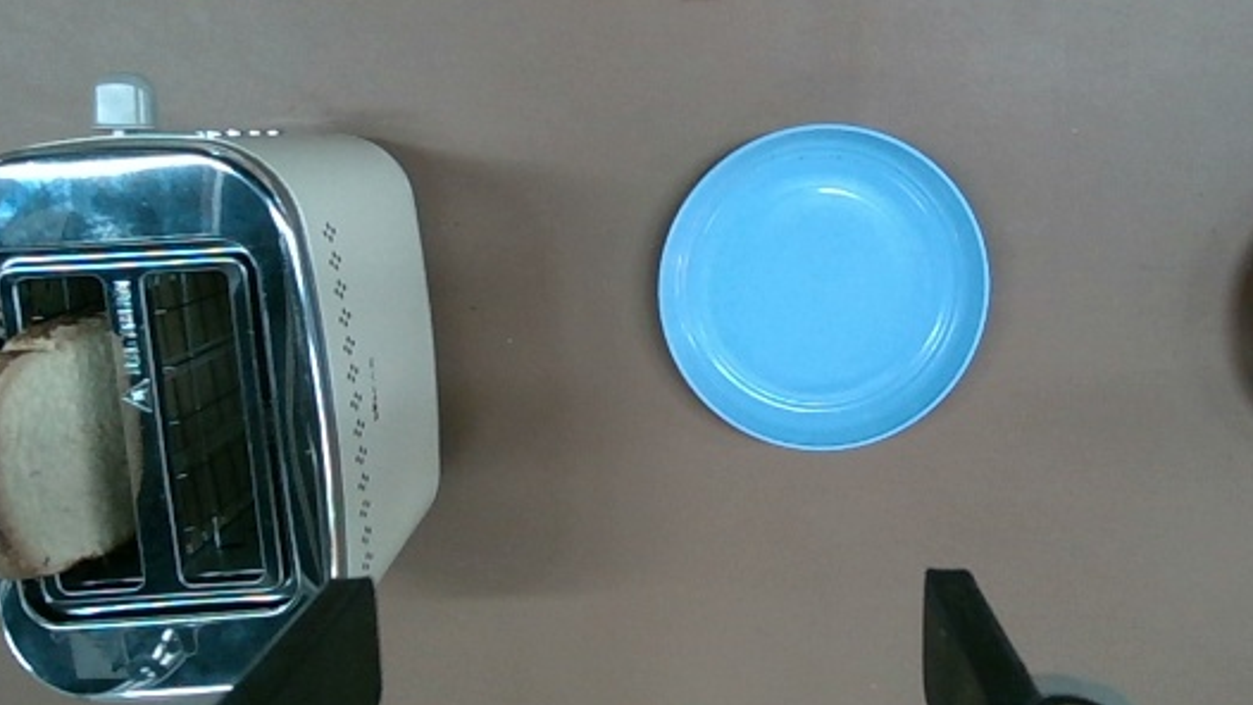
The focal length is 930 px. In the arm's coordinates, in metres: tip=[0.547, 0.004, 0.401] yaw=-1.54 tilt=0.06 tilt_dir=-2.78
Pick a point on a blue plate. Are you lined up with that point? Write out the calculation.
Blue plate: at (827, 258)
Where the gripper would land: (685, 256)
Gap right in the picture ~ 0.087 m
Gap up in the picture ~ -0.005 m
Picture right, in the arm's axes = (cos(yaw), sin(yaw)) = (cos(-1.54), sin(-1.54)) = (0.031, -1.000)
Picture up, in the arm's axes = (-sin(yaw), cos(yaw)) = (1.000, 0.031)
Move = gap right * picture right + gap up * picture up = 0.087 * (0.031, -1.000) + (-0.005) * (1.000, 0.031) = (-0.002, -0.087) m
Target = tip + move = (0.547, 0.004) + (-0.002, -0.087) = (0.545, -0.083) m
Length of the move = sqrt((-0.002)**2 + (-0.087)**2) = 0.087 m
Lined up (within 0.02 m)? 0.087 >= 0.02, so no
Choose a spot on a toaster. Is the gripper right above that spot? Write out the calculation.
Toaster: at (248, 258)
Where the gripper would land: (685, 256)
Gap right in the picture ~ -0.179 m
Gap up in the picture ~ 0.030 m
Picture right, in the arm's axes = (cos(yaw), sin(yaw)) = (cos(-1.54), sin(-1.54)) = (0.031, -1.000)
Picture up, in the arm's axes = (-sin(yaw), cos(yaw)) = (1.000, 0.031)
Move = gap right * picture right + gap up * picture up = -0.179 * (0.031, -1.000) + 0.030 * (1.000, 0.031) = (0.024, 0.180) m
Target = tip + move = (0.547, 0.004) + (0.024, 0.180) = (0.571, 0.184) m
Length of the move = sqrt(0.024**2 + 0.180**2) = 0.182 m
Lined up (within 0.02 m)? 0.182 >= 0.02, so no
